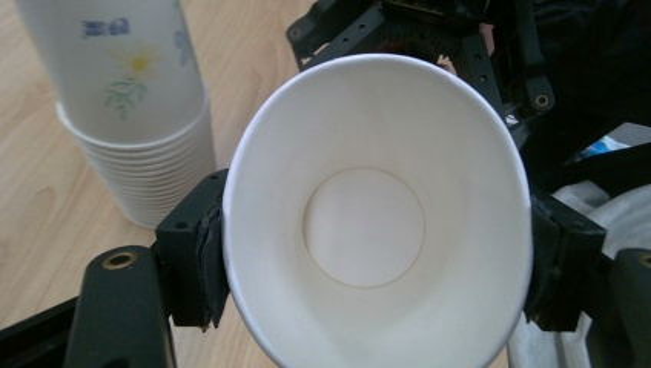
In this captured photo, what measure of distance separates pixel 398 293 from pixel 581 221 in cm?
5.7

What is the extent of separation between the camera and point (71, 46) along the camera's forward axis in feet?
0.409

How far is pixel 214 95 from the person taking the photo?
0.316 metres

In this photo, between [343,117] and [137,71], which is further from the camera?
[137,71]

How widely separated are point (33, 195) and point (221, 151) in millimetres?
133

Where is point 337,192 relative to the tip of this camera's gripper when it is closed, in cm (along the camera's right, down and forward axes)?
(-0.5, 0.1, 2.0)

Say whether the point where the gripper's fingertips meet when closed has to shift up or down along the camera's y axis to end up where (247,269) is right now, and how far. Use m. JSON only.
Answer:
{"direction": "down", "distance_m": 0.019}

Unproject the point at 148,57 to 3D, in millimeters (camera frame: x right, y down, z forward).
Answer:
(-74, -53, 138)

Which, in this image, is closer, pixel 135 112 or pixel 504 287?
pixel 504 287

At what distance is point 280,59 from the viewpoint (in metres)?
0.363

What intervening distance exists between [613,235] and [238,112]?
0.336 m

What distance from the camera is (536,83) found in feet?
0.492

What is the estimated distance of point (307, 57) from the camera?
0.601ft

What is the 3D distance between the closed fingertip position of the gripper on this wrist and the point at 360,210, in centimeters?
2.0

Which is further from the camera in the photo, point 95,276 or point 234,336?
point 234,336

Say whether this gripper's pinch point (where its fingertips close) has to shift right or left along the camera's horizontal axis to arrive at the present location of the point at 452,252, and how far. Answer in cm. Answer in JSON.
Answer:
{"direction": "right", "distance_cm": 2.7}

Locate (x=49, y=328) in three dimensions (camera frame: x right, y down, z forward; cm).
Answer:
(-5.0, 2.6, 6.0)

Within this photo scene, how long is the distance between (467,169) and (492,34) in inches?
4.24

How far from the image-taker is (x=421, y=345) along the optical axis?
83mm

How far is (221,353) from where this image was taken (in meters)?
0.204

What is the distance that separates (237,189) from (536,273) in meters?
0.072

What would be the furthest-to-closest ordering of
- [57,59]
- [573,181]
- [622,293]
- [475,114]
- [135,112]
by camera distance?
[573,181]
[135,112]
[57,59]
[475,114]
[622,293]

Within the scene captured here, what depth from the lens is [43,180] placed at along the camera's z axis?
0.788ft

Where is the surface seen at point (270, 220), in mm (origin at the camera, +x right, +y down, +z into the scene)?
(-16, 10, 97)

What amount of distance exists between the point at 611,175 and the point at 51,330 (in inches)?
17.98

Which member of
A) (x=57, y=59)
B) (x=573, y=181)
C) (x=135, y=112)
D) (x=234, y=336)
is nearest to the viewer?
(x=57, y=59)

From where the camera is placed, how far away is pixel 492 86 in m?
0.152
